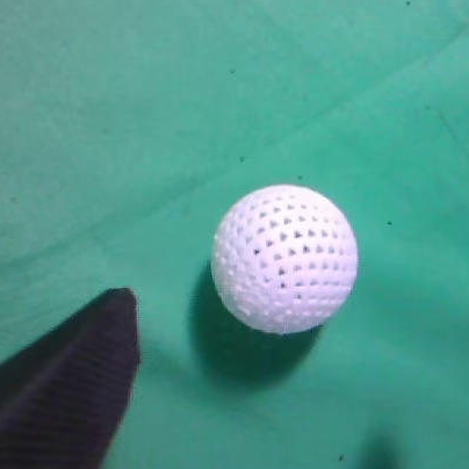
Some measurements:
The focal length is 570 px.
the white dimpled ball breadth: 38 mm
